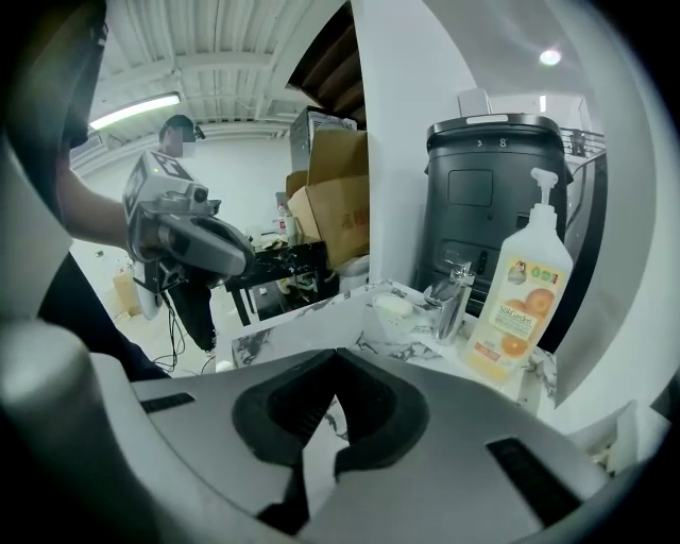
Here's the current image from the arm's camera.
(1) Compared with the surface at (x=455, y=299), is the surface at (x=223, y=243) farther from the camera?
Solution: No.
(2) What's the as-the-crow-flies distance from the surface at (x=235, y=292) to the surface at (x=453, y=140)?
Solution: 107.0 cm.
(3) If I'm looking through this camera, how far away is the surface at (x=301, y=218)?
Solution: 97.7 cm.
(4) What distance separates the surface at (x=252, y=173) from the camera?
Solution: 253.8 cm.
